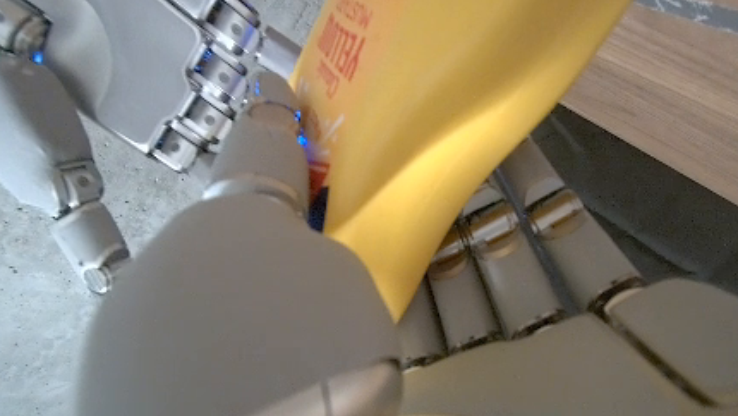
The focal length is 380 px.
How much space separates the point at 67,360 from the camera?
3.036 ft

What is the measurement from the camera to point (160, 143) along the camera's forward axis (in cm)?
20.9

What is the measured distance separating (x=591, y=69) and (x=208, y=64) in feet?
1.13

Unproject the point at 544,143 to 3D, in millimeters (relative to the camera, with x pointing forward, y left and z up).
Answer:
(543, -261, 86)

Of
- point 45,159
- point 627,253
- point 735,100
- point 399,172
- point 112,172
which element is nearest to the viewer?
point 399,172

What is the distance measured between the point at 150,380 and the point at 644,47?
345 millimetres

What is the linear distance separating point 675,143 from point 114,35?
44.3cm

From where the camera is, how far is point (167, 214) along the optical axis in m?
0.86

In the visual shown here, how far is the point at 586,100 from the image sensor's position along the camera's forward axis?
0.44 m

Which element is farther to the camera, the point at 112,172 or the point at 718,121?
the point at 112,172

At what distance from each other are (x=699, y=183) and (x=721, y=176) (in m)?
0.06

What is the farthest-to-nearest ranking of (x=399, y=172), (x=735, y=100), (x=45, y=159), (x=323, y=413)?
(x=735, y=100) > (x=45, y=159) > (x=399, y=172) > (x=323, y=413)

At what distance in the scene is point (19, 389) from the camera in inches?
35.79

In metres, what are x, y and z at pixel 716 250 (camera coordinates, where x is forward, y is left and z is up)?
(0.353, -0.367, -0.039)

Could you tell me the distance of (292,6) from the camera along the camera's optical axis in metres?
0.76

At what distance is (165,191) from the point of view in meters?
0.84

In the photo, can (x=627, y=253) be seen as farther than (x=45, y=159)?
Yes

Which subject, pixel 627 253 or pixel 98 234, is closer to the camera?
pixel 98 234

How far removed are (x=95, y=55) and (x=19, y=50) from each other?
0.03 m

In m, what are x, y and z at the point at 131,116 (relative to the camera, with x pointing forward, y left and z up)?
(0.201, 0.108, 0.037)

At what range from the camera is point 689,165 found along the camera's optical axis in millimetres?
363

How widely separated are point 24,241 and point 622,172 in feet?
3.22

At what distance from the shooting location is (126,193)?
80.8cm
